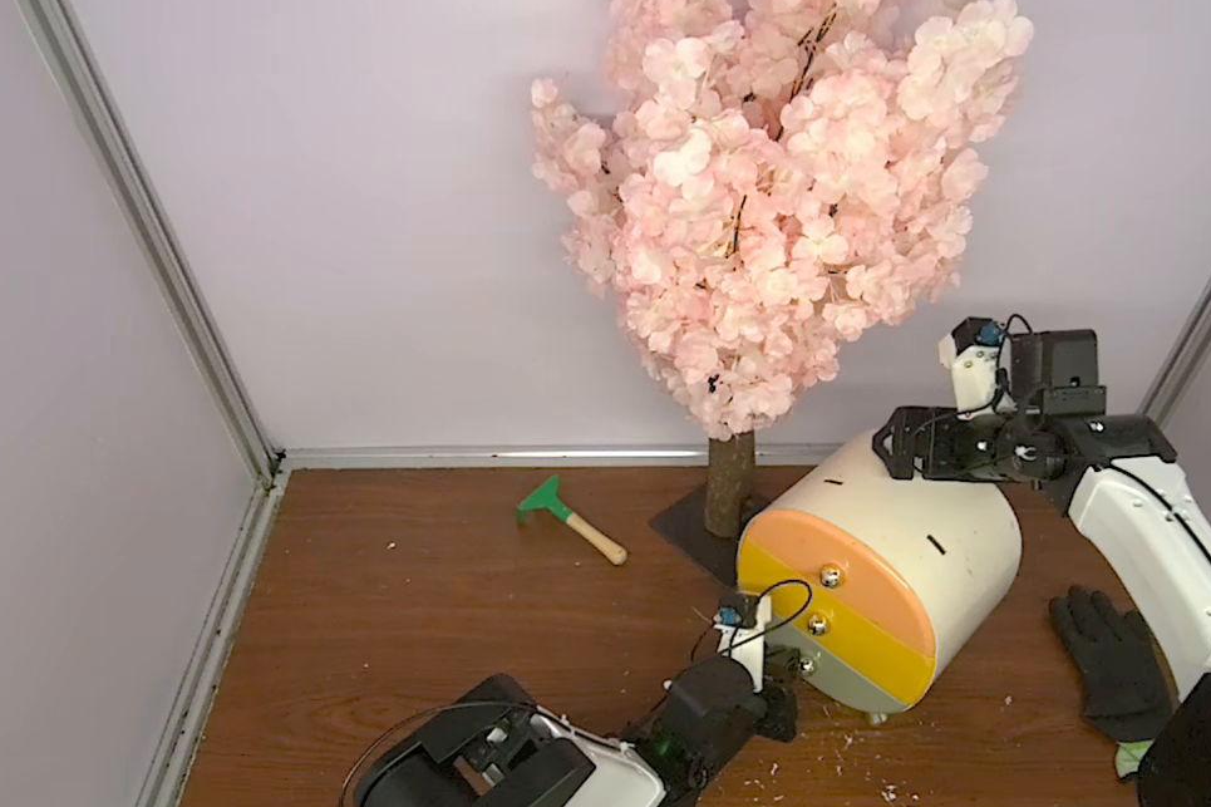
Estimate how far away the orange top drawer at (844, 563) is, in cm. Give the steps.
True span ≈ 19.3 cm
Edges: (762, 511), (927, 615)
Apparent span = √((927 - 762)² + (615 - 511)²) = 195 px
Focal length ≈ 910 px
Depth = focal length · true span / apparent span = 910 · 19.3 / 195 = 90.1 cm
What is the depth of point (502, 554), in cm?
113.1
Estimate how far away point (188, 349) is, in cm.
109.0
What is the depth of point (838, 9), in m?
0.724
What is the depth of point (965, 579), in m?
0.837
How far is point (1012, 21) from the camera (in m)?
0.607
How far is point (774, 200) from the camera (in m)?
0.671
